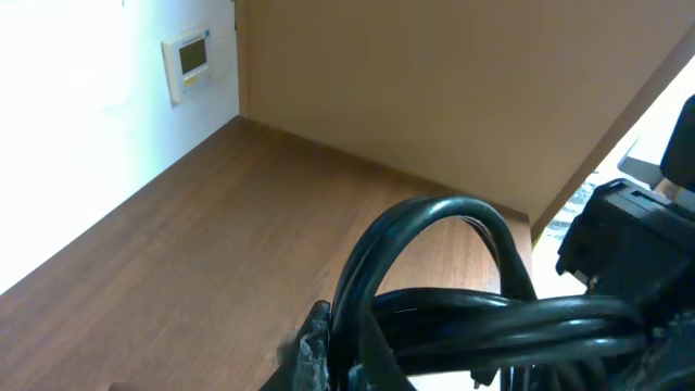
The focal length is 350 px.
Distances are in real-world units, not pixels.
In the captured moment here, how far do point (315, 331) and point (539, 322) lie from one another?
7.1 cm

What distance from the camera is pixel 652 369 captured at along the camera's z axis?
117 mm

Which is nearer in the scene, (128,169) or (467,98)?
(128,169)

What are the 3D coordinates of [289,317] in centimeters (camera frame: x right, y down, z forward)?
(-9.4, 19.4, 56.2)

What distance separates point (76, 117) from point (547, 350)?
25.97 inches

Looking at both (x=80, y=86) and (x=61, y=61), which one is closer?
(x=61, y=61)

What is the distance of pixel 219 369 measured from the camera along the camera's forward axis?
48.8 centimetres

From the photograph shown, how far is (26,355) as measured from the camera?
46.2cm

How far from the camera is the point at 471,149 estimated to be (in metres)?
0.82

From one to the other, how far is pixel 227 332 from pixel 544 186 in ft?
2.41

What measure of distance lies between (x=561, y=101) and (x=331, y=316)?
78.4 cm

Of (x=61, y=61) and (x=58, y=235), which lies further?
(x=58, y=235)

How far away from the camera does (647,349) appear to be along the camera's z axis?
0.12m

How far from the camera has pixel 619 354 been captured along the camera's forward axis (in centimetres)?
12.0

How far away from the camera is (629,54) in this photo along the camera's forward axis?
0.62 metres

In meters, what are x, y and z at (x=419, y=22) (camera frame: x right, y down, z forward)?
(0.144, -0.351, 0.707)

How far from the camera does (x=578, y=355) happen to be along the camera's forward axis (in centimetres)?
10.7
